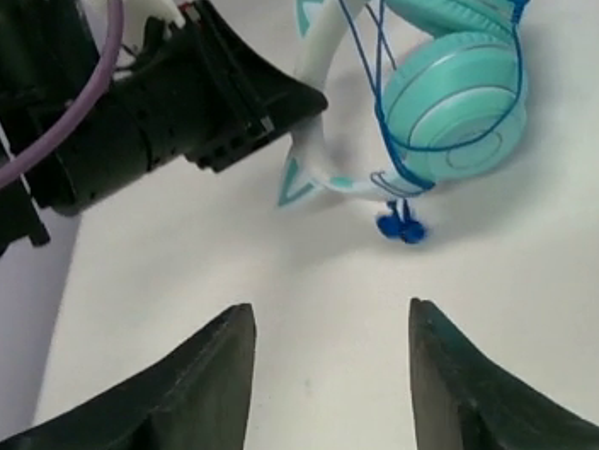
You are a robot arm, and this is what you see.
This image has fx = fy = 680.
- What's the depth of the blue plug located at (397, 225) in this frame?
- The depth is 44.8 cm.
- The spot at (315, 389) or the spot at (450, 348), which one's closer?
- Going with the spot at (450, 348).
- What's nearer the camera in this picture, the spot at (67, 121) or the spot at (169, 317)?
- The spot at (67, 121) is closest.
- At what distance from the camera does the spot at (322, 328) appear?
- 48.8 cm.
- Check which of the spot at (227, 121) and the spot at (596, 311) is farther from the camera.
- My answer is the spot at (227, 121).
